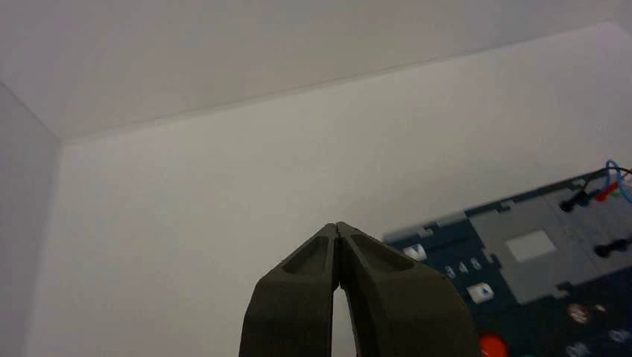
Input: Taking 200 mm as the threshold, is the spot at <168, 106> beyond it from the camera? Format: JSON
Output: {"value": true}
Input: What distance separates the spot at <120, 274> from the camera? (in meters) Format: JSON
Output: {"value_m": 0.429}
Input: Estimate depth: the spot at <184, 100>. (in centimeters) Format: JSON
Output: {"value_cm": 55.6}
